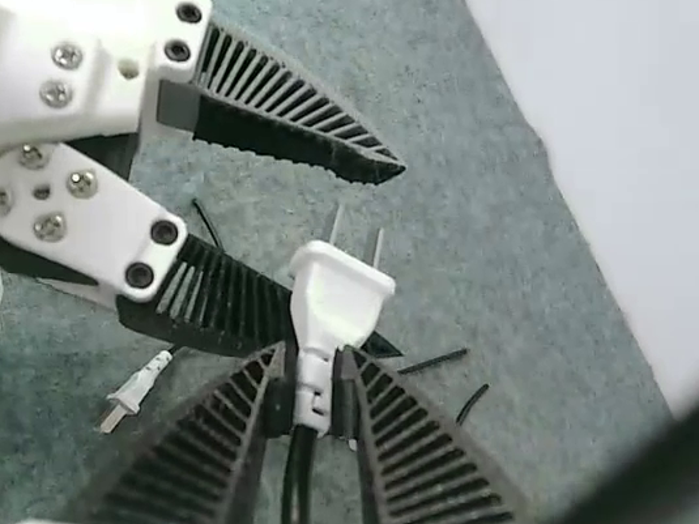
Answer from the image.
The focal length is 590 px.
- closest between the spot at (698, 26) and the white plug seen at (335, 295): The white plug seen at (335, 295)
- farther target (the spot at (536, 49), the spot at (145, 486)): The spot at (536, 49)
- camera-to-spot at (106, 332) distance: 34 centimetres
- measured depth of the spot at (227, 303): 14 centimetres
